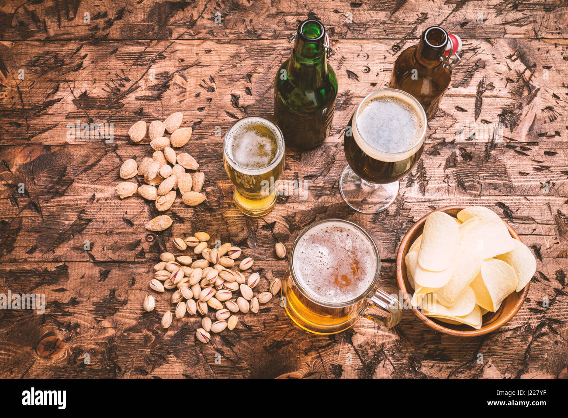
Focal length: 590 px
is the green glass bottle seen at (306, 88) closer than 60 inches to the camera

yes

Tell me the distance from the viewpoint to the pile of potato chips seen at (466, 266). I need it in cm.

66.8 centimetres

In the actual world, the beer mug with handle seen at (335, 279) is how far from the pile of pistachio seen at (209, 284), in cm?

17.0 centimetres

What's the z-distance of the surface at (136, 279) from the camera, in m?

0.738 metres

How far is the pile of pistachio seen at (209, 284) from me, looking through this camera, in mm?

735 millimetres

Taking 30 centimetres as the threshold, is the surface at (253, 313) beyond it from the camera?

yes

